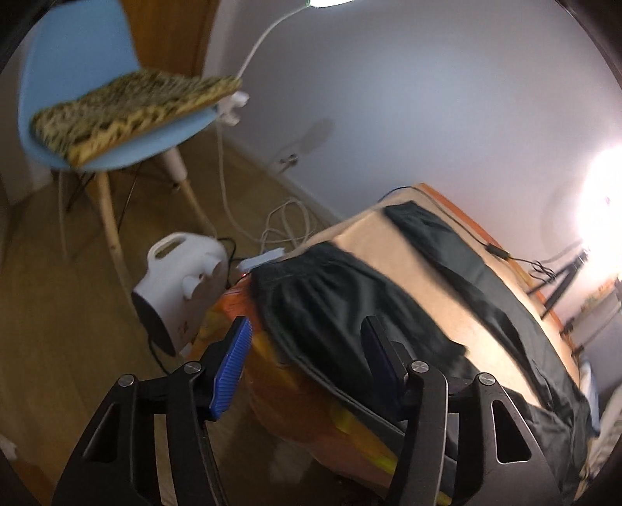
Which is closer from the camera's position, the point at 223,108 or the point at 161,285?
the point at 161,285

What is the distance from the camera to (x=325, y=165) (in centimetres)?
80.4

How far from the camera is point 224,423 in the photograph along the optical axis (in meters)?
0.431

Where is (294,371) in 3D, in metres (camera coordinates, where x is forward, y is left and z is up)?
(0.184, 0.010, -0.094)

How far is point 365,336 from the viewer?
100 millimetres

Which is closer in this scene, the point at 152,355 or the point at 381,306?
the point at 381,306

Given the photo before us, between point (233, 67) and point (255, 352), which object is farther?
point (233, 67)

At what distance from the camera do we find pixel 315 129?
2.490ft

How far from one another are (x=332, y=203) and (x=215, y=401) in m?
0.848

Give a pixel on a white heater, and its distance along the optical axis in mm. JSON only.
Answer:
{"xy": [179, 284], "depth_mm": 346}

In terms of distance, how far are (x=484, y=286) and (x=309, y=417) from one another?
14.00 inches

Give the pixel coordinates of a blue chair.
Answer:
[78,78]

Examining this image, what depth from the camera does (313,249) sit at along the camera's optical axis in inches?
10.48

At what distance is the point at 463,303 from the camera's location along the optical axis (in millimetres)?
293

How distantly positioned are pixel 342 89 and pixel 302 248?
643 millimetres

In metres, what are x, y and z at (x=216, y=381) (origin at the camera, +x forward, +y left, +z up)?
(0.067, 0.030, -0.040)

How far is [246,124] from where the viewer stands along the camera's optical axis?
37.53 inches

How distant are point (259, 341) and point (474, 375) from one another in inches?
9.52

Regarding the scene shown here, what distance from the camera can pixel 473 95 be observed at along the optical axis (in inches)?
15.36
